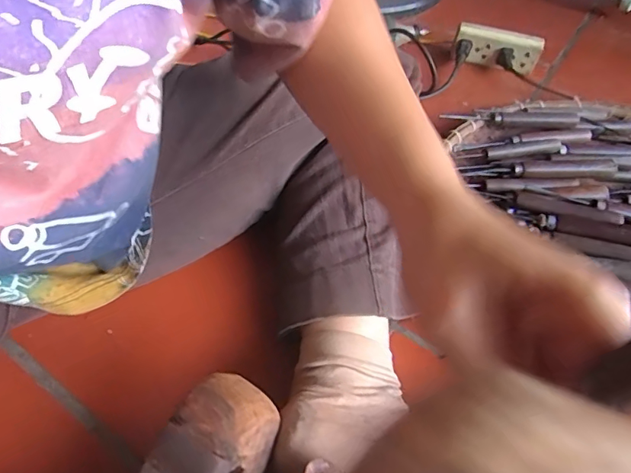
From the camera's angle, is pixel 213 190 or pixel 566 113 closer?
pixel 213 190

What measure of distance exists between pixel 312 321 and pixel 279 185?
0.141 metres

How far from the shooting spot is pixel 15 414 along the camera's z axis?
340mm

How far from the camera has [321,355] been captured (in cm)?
34.0

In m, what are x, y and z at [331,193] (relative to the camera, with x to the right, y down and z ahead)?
(0.013, -0.038, 0.414)

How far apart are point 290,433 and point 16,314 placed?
217 millimetres

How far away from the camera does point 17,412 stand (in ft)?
1.120

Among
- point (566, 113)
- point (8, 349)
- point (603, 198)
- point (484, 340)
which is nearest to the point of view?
point (484, 340)

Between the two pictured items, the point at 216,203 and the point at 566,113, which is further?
the point at 566,113

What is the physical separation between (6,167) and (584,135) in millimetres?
664

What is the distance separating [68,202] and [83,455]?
0.616 feet

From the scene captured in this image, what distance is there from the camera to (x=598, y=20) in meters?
0.967

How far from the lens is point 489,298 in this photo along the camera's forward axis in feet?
0.582

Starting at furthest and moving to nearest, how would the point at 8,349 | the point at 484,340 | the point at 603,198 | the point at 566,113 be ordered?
1. the point at 566,113
2. the point at 603,198
3. the point at 8,349
4. the point at 484,340

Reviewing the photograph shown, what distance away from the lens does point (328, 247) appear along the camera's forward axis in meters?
0.393

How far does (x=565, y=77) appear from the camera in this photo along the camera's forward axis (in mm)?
1031

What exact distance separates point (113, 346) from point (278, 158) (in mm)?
212

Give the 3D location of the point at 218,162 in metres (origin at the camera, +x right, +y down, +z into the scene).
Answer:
(-0.083, -0.063, 0.386)

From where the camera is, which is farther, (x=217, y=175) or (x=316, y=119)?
(x=217, y=175)

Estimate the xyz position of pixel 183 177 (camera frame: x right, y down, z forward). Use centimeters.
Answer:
(-10.8, -4.8, 37.0)

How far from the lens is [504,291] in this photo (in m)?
0.176

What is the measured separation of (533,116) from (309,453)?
54.6cm

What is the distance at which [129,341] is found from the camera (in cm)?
38.8
